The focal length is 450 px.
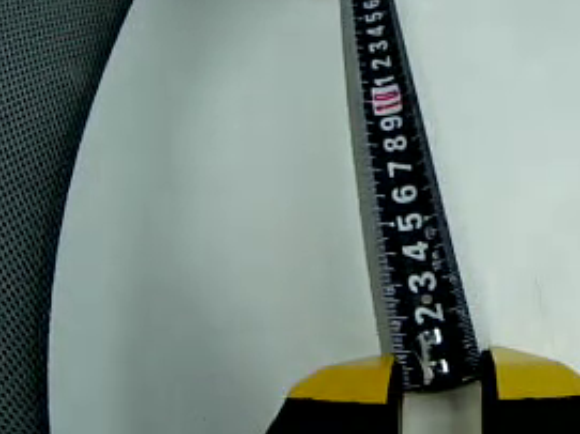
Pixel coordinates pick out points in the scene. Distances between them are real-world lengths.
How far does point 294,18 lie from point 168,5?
0.314 ft

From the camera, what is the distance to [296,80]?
0.192 meters

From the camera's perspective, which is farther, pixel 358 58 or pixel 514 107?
pixel 358 58

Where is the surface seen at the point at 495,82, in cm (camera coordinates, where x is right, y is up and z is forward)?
(8.0, 5.3, 16.0)

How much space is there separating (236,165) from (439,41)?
101 millimetres

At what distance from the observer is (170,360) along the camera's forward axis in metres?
0.156

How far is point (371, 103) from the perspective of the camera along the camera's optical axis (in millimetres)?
163

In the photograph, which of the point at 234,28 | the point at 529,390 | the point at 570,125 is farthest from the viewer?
the point at 234,28

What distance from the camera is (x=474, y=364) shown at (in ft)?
0.380

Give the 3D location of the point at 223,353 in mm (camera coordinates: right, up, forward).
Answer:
(-25, -47, 151)

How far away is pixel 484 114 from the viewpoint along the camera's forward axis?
15.6 cm

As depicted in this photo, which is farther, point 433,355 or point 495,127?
point 495,127

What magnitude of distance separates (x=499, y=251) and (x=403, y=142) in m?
0.050

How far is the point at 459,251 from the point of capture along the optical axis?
13.8 centimetres

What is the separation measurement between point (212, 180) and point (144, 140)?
0.161ft

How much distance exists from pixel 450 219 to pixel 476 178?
18mm

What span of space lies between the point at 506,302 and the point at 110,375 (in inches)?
5.73

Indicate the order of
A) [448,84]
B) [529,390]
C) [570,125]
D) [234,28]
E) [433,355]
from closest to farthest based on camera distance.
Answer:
[529,390] < [433,355] < [570,125] < [448,84] < [234,28]

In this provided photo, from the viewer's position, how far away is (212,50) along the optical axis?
0.219m

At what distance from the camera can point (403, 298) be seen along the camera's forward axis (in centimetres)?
13.2

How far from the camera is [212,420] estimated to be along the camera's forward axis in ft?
0.467

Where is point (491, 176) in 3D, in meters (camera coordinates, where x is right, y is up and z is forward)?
(0.069, 0.013, 0.145)
